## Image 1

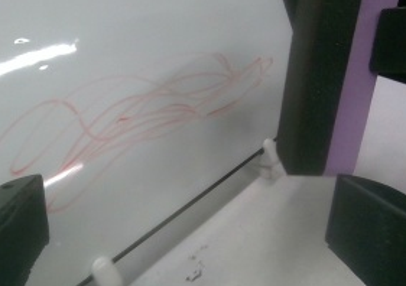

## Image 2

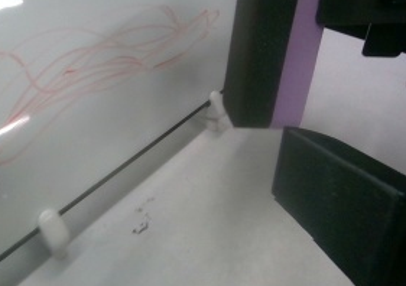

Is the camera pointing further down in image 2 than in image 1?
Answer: Yes.
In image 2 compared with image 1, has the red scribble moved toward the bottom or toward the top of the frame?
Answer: Toward the top.
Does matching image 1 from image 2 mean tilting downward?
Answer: No.
